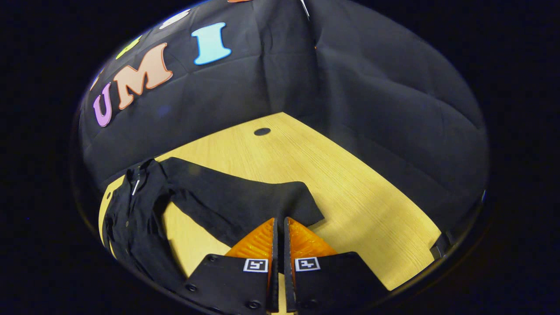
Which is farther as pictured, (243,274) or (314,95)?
(314,95)

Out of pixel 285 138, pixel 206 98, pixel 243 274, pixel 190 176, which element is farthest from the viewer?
pixel 206 98

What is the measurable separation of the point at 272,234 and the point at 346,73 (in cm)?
76.0

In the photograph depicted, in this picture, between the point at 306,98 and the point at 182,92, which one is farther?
the point at 306,98

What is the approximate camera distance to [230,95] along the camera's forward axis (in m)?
0.54

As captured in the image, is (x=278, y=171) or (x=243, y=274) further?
(x=278, y=171)

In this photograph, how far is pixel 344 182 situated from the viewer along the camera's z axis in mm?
240

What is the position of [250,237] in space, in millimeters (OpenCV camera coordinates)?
(-24, 72, 97)

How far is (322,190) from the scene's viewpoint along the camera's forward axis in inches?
9.11

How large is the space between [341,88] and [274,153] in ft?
1.86

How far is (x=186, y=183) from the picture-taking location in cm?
26.1

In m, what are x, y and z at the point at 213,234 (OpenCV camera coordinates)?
(-0.099, 0.125, 0.166)

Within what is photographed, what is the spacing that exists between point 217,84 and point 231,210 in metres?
0.56

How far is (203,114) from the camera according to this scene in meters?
0.54

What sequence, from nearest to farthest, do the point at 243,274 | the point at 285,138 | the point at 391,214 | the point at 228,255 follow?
the point at 243,274 → the point at 228,255 → the point at 391,214 → the point at 285,138

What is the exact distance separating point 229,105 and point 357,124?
614mm

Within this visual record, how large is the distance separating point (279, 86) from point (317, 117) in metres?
0.29

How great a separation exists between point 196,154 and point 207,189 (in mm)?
209

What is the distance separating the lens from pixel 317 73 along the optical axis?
1.972 ft

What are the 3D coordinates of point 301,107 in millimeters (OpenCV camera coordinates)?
(107, -287, 684)

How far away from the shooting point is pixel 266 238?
97mm

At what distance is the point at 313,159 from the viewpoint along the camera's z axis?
30.6 centimetres

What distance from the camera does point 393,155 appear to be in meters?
0.54
